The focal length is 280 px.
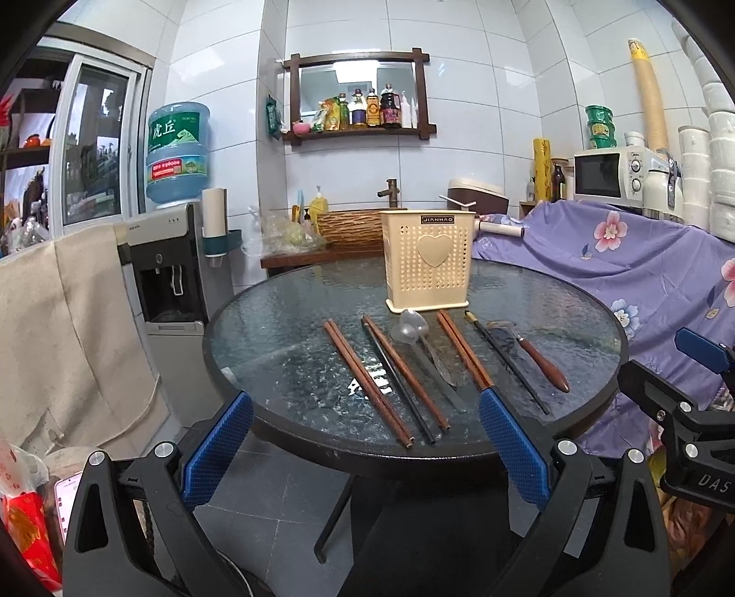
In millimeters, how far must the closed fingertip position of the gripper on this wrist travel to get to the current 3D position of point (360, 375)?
149

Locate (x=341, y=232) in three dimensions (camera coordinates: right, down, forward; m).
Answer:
(-0.098, -0.290, 1.037)

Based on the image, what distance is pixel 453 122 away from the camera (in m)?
1.210

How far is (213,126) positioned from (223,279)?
663mm

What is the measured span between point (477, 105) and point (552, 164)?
1.685 ft

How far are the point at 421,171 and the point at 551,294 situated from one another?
1071 mm

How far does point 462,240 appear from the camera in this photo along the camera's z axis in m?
0.405

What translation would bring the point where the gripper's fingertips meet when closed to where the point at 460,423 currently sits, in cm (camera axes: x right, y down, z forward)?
(7.6, 5.9, 7.8)

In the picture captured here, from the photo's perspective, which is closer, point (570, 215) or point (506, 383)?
point (506, 383)

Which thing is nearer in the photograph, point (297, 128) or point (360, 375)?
point (360, 375)

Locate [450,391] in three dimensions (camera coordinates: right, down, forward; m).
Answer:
(0.078, 0.077, 0.246)

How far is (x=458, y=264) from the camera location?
0.421 m

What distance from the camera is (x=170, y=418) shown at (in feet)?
3.145

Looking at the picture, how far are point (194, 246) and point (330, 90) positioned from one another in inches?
42.69

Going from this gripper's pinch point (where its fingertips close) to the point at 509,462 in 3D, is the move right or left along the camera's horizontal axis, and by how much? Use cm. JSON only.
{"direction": "right", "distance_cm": 4.8}

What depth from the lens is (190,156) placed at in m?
0.744

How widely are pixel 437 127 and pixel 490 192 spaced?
46.7 centimetres

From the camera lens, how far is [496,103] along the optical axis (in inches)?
45.04

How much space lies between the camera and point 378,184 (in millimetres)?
1340

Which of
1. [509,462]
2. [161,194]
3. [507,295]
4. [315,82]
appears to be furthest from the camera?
[315,82]

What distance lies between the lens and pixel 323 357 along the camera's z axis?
1.066 feet

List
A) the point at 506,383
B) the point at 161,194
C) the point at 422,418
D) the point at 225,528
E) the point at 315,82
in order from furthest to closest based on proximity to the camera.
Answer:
the point at 315,82 → the point at 161,194 → the point at 225,528 → the point at 506,383 → the point at 422,418

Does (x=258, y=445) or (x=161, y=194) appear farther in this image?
(x=258, y=445)

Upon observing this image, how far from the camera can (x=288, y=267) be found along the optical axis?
1.046 m

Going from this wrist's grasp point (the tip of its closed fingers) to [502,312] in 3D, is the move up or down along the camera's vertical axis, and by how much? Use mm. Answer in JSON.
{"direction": "up", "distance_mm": 29}

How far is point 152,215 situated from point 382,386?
3.137ft

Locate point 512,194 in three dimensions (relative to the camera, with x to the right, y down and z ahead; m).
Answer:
(0.821, -0.647, 1.341)
